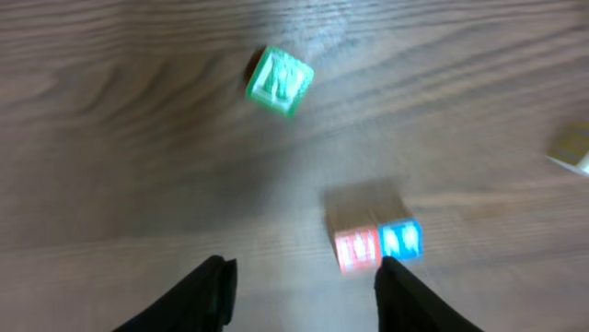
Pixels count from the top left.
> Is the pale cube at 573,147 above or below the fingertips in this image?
In the image, the pale cube at 573,147 is above the fingertips.
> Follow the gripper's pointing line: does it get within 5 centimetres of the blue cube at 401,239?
No.
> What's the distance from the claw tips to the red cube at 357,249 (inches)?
About 4.7 inches straight-line.
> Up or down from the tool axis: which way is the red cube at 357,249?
In the gripper frame, pointing straight at the red cube at 357,249 requires the gripper to move down.
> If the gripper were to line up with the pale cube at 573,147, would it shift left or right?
Right, judging by the image.
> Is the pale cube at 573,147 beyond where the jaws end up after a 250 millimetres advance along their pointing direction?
No.
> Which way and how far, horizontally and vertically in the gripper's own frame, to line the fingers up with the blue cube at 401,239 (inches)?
Go 2.9 inches to the right and 2.5 inches down.
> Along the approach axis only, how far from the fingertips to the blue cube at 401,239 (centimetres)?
Still 9.2 centimetres.
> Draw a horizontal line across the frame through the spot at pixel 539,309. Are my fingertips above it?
Yes.
